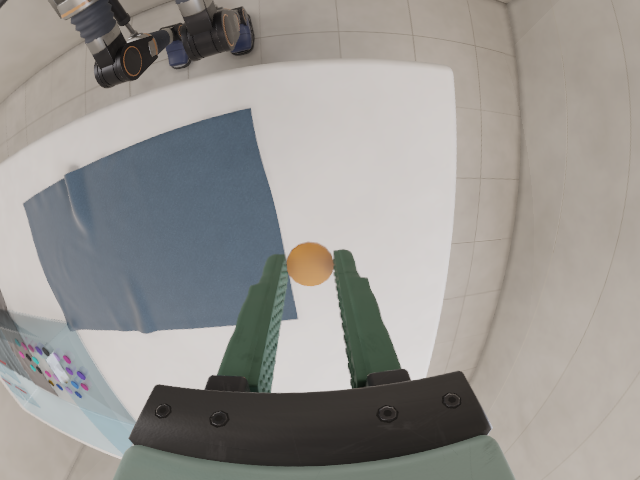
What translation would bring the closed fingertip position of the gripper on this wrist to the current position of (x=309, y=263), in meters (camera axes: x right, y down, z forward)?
(0.000, -0.001, -0.004)

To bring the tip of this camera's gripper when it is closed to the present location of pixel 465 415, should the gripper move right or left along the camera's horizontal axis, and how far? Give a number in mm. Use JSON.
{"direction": "right", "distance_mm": 37}

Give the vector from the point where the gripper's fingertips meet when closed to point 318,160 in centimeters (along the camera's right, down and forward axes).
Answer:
(0.4, -10.3, 12.6)

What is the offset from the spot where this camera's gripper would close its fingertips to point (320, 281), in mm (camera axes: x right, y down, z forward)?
(6, 11, 1)

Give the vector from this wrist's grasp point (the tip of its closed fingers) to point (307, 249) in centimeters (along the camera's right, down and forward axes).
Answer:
(-0.1, -0.9, -0.7)

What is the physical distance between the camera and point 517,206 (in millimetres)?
1073

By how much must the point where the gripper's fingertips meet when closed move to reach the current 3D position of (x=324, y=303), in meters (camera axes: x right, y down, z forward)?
(0.012, 0.070, 0.189)

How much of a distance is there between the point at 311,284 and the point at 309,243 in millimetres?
27

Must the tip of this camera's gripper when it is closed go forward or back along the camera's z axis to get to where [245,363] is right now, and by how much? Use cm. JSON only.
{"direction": "back", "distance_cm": 8.9}

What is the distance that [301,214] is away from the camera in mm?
314

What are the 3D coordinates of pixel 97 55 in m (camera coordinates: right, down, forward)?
(-0.556, -0.461, 0.405)

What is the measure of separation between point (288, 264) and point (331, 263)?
0.026 meters

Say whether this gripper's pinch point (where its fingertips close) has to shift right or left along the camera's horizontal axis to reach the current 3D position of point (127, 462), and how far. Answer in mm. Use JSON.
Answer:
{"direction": "left", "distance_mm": 34}

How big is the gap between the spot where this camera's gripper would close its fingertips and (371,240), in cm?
17.5

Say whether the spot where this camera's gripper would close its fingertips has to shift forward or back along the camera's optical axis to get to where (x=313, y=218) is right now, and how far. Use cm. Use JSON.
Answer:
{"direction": "forward", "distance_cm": 14.9}

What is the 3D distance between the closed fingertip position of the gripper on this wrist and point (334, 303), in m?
0.204

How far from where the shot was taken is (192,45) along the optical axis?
0.463 m

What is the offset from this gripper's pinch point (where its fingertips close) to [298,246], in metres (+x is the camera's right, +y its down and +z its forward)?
(-0.007, -0.011, -0.008)

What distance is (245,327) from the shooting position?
0.097 m

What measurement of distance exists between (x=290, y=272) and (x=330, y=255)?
2.7 cm
